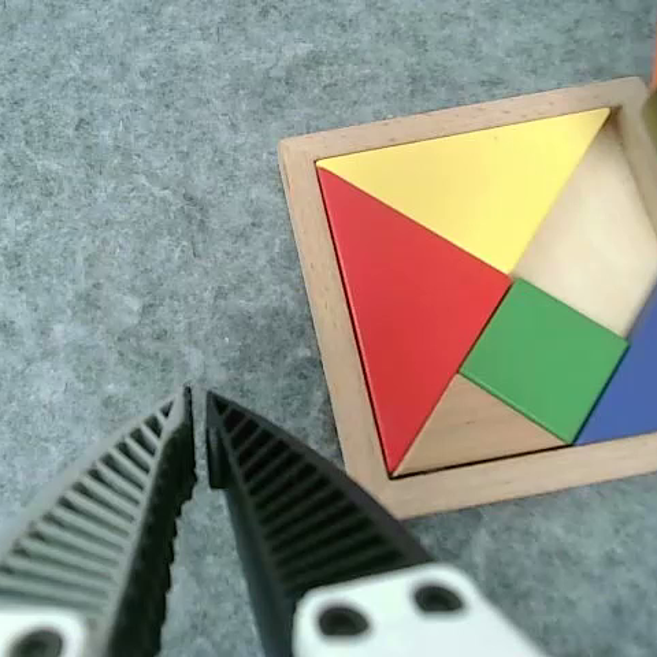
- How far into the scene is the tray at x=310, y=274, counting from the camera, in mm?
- 174 mm.
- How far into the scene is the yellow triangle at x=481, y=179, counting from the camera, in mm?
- 178 mm.
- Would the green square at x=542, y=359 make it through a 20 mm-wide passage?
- No.
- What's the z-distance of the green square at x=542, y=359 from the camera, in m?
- 0.167 m.
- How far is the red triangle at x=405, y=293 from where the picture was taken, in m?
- 0.171 m.
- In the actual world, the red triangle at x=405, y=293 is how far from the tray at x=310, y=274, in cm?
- 2.7 cm.
